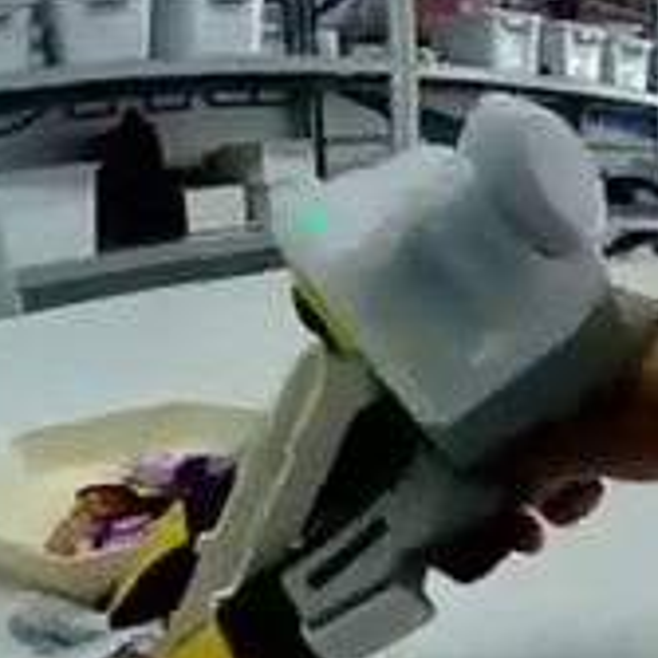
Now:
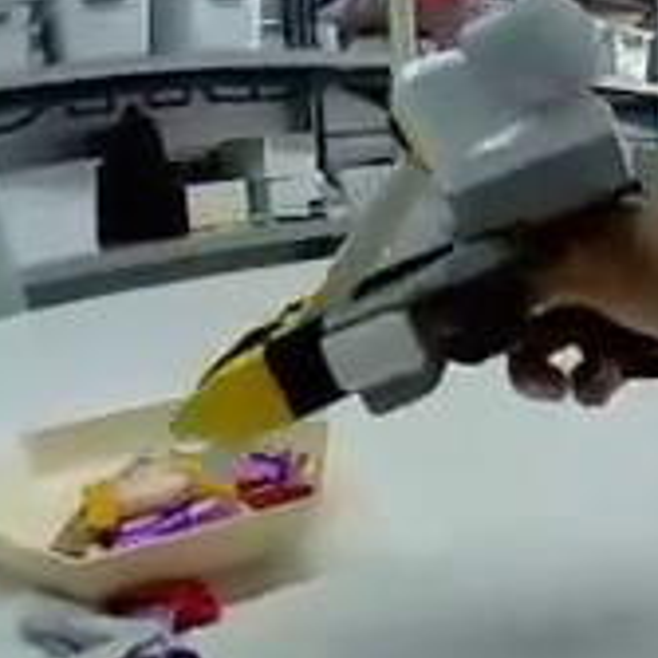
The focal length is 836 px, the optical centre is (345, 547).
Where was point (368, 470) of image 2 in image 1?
hidden
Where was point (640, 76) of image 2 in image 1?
[639, 86]
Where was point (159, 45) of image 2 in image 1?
[160, 50]
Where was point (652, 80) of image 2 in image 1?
[651, 91]
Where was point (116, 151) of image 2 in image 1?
[114, 155]
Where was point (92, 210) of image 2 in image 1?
[90, 213]
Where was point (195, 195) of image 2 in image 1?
[193, 199]
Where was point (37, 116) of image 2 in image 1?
[36, 118]
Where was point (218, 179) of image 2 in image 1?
[217, 184]
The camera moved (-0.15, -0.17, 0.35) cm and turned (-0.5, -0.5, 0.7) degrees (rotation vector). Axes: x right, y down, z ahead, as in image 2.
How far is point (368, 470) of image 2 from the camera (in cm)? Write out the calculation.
In image 1: hidden, so can't triangulate
Depth ≈ 48.5 cm
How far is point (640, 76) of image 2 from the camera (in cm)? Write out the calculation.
In image 1: (639, 86)
Lens distortion: too large to triangulate
Depth ≈ 299.8 cm
